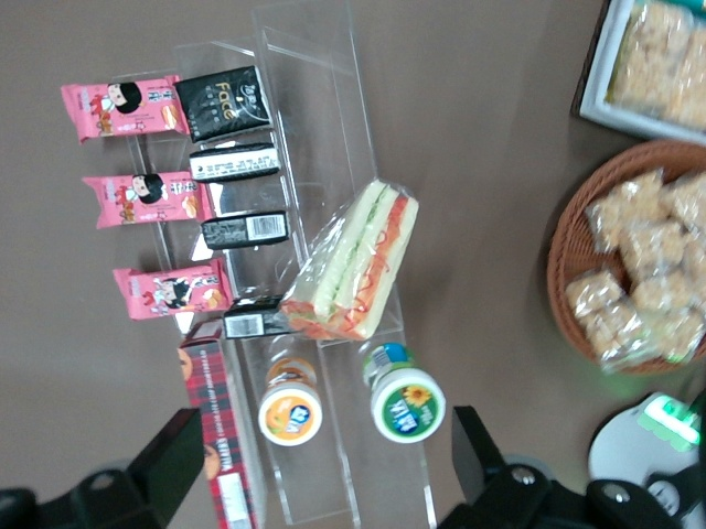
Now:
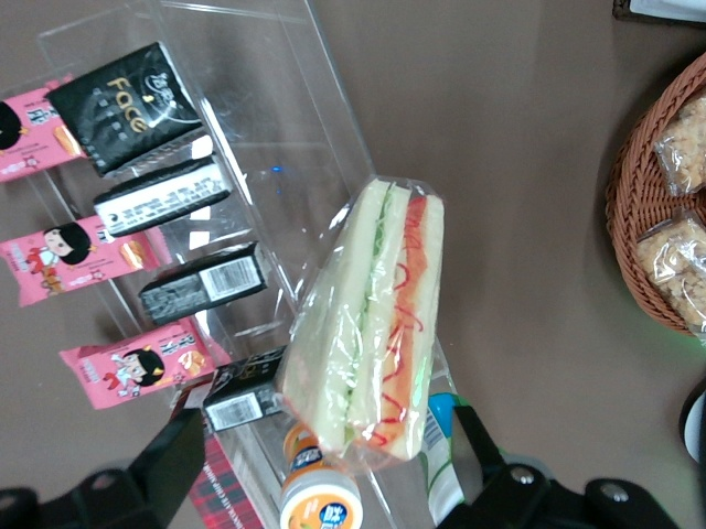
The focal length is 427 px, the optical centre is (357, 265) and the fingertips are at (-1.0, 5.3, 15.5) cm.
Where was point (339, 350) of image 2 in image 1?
[336, 263]
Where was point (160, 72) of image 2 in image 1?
[251, 84]
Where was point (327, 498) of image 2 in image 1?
[297, 401]
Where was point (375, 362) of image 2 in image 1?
[356, 276]
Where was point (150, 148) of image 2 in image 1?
[231, 131]
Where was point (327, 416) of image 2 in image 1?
[322, 295]
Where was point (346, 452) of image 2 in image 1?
[329, 319]
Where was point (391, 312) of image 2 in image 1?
[371, 255]
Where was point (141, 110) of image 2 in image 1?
[233, 105]
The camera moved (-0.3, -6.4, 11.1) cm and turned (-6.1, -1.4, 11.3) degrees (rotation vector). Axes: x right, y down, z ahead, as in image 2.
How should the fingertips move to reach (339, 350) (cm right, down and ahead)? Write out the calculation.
In image 1: (336, 263)
Lens distortion: small
With the camera's turn undone = (336, 263) rotated by (6.1, 1.4, -11.3) degrees = (342, 221)
Disparity in y = 221 - 350 = -129 px
Pixels from centre = 221 - 265 = -44 px
Depth = (focal length × move down - pixels from centre × move ahead) / disparity = (427 × (-6.4) - (-44) × 11.1) / (-129) = (-2732.8 - (-488.4)) / (-129) = -2244.4 / (-129) = 17.4 cm
Right of the camera = (x - centre x) × depth / focal length = (339 - 357) × 17.4 / 427 = -0.7 cm
Down from the camera = (y - centre y) × depth / focal length = (350 - 265) × 17.4 / 427 = 3.5 cm
Offset = (right, down, depth) - fingertips = (-0.7, 3.5, 17.4) - (-1.0, 5.3, 15.5) = (0.3, -1.8, 1.9) cm
Would the fingertips close on that exact spot? no
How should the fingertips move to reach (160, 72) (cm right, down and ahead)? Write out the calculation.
In image 1: (251, 84)
Lens distortion: small
With the camera's turn undone = (251, 84) rotated by (6.1, 1.4, -11.3) degrees = (218, 54)
Disparity in x = 218 - 160 = 58 px
Pixels from centre = 218 - 357 = -139 px
Depth = (focal length × move right - pixels from centre × move ahead) / disparity = (427 × (-0.3) - (-139) × 11.1) / 58 = (-128.1 - (-1542.9)) / 58 = 1414.8 / 58 = 24.4 cm
Right of the camera ≈ -11.4 cm
Down from the camera ≈ -11.1 cm
Offset = (right, down, depth) - fingertips = (-11.4, -11.1, 24.4) - (-1.0, 5.3, 15.5) = (-10.4, -16.4, 8.9) cm
Would the fingertips close on that exact spot? no
